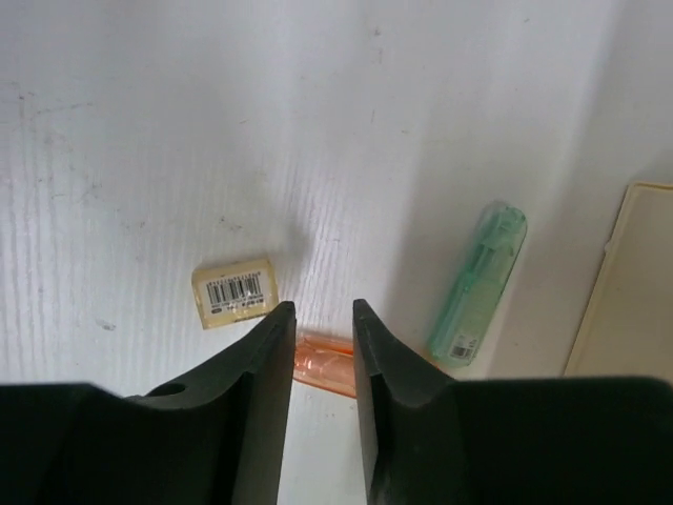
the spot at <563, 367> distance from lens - 25.1cm
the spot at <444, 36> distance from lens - 17.0cm
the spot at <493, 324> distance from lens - 22.4cm
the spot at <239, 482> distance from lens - 6.8cm
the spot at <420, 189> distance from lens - 18.7cm
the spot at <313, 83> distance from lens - 16.1cm
